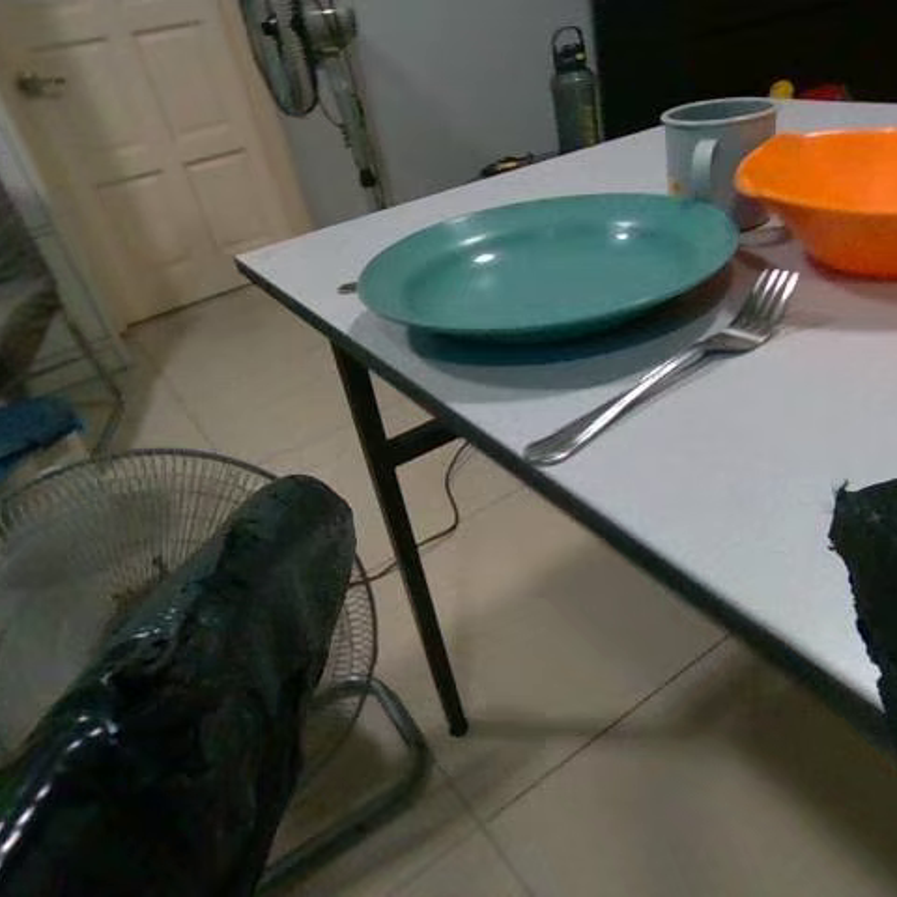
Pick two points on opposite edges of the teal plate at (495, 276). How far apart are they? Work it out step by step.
True size: about 22.3 cm
Opposite edges: (359, 295), (737, 244)
Apparent size = sqrt((737 - 359)^2 + (295 - 244)^2) = 381 px
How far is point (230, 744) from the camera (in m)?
0.066
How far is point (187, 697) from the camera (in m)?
0.061
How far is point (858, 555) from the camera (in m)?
0.093
